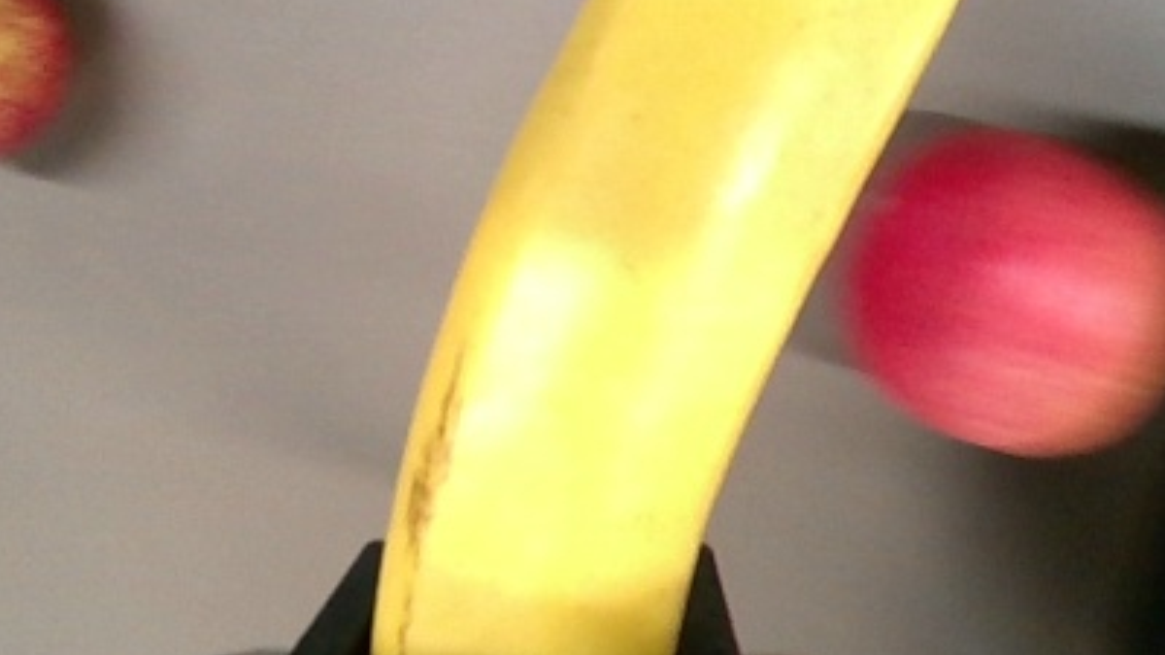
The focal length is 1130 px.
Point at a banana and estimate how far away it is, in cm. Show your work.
Position in the image: (726, 88)
Endpoints: (480, 220), (787, 332)
Span in the image = sqrt((787 - 480)**2 + (332 - 220)**2) = 327 px
Real span ~ 3.3 cm
Distance = focal length * real span / span in the image = 1130 * 3.3 / 327 = 11.4 cm
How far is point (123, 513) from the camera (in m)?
0.378
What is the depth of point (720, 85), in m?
0.105
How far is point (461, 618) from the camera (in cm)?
11.2
